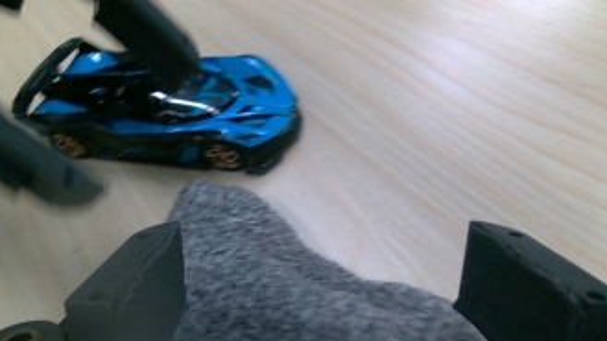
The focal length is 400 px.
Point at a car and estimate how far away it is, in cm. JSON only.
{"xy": [93, 102], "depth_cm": 21.2}
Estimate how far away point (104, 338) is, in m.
0.061
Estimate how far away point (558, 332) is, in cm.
6.7
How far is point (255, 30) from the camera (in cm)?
28.3
